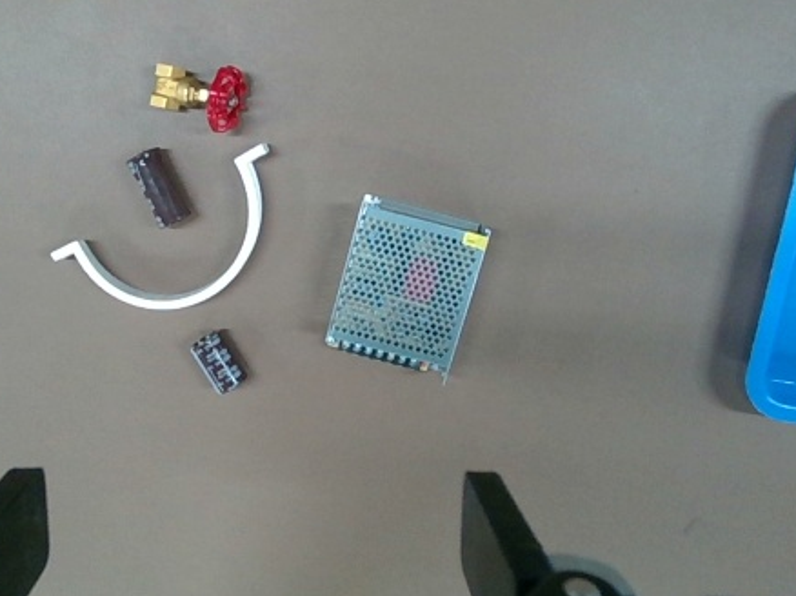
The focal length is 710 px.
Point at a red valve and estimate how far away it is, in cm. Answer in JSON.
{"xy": [229, 86], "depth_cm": 53.2}
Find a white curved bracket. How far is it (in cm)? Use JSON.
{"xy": [137, 298], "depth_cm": 58.0}
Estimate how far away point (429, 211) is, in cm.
57.7
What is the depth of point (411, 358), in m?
0.569
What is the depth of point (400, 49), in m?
0.558
